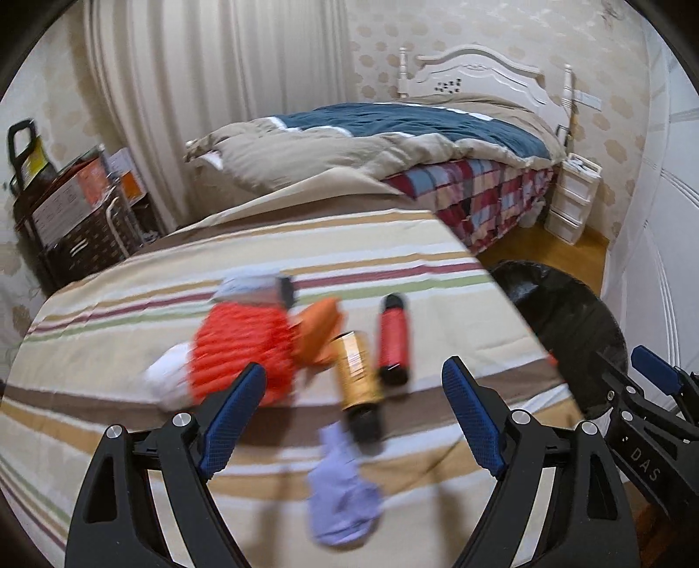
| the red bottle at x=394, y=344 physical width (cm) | 1.9 |
